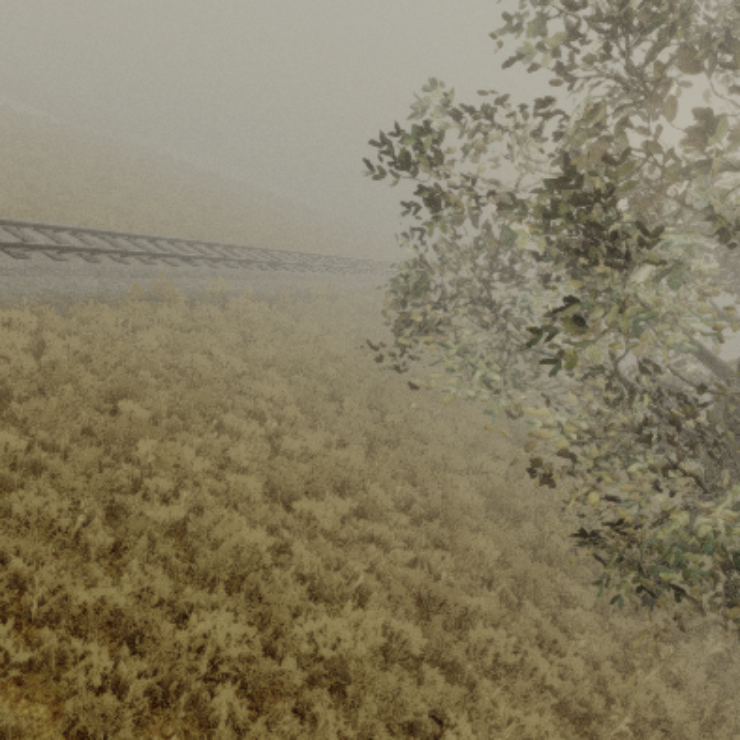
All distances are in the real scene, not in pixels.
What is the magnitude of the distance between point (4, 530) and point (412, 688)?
4875 mm

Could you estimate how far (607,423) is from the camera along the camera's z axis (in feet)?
27.6

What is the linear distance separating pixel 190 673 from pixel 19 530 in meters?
2.73

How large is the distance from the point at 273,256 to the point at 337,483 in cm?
1716

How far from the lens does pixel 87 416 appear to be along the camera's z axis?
8836mm

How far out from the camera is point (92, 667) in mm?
5222

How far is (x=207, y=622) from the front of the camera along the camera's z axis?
5.84 m

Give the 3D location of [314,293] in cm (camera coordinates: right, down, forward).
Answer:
(-225, -297, 2338)

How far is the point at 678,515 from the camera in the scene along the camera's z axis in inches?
282

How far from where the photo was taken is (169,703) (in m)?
5.50

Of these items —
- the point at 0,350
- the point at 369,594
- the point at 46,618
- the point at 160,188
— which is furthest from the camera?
the point at 160,188

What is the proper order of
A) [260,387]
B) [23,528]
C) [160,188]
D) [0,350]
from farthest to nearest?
[160,188], [260,387], [0,350], [23,528]

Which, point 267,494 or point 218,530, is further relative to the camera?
point 267,494

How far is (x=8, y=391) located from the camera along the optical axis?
883 cm

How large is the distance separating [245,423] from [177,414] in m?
1.25

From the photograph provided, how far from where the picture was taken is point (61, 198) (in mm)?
21343

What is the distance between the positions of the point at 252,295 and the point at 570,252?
42.2ft

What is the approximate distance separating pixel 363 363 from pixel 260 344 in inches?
144

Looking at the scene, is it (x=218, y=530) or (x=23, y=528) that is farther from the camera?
(x=218, y=530)

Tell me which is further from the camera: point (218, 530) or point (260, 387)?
point (260, 387)

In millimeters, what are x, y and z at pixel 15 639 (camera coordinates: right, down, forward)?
(-3421, 2608, 5417)

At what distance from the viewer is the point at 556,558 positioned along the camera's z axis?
11.2 m
